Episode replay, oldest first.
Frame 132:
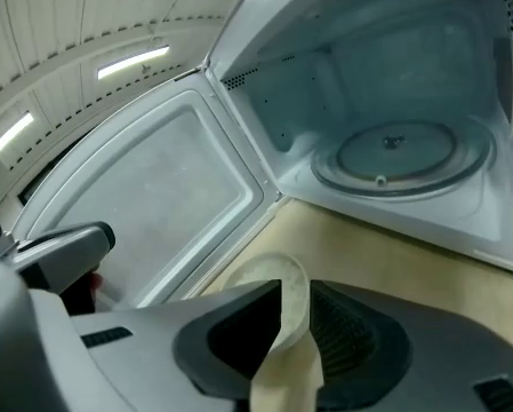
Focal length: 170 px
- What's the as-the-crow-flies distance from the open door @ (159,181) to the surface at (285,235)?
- 192mm
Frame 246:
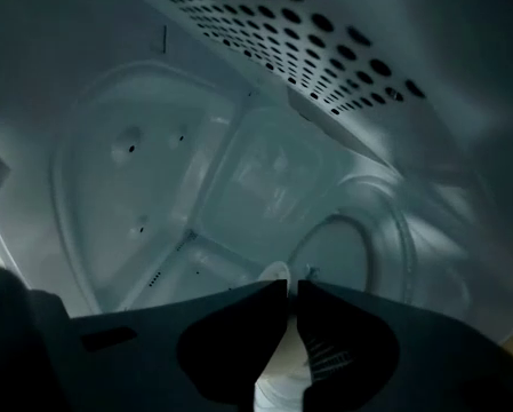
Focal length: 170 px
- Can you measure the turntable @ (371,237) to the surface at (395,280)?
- 47mm
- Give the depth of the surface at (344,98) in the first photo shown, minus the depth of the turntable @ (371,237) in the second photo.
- 182mm
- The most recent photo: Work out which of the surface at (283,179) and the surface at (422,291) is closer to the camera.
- The surface at (422,291)
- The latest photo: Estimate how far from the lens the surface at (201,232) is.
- 351mm
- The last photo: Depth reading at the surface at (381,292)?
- 95mm
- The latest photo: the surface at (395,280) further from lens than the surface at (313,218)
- Nope
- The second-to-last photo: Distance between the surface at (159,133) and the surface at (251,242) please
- 210mm
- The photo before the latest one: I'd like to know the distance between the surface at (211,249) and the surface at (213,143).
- 158mm
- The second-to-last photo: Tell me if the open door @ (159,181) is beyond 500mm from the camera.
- Nope
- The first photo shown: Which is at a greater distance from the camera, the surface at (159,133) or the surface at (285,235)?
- The surface at (285,235)
